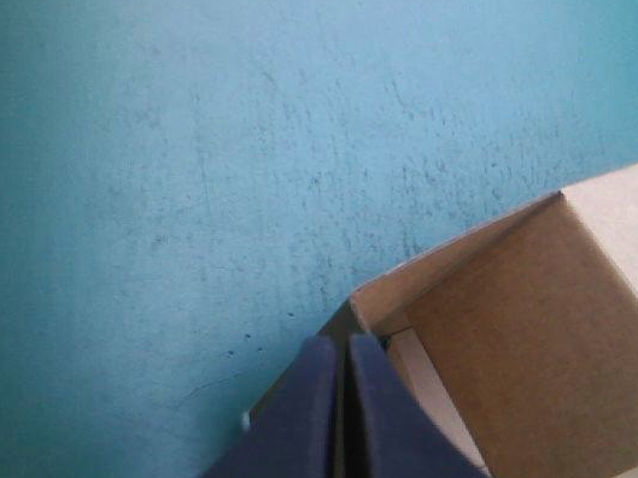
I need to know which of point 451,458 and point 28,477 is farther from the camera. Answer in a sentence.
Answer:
Point 28,477 is the farther one.
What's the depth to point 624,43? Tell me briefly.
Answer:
Depth: 56.9 centimetres.
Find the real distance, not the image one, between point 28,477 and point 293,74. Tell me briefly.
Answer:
approx 30.1 centimetres
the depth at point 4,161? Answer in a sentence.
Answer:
That's 35.3 centimetres.
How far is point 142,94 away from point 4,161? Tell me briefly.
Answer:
About 9.3 centimetres, straight-line.
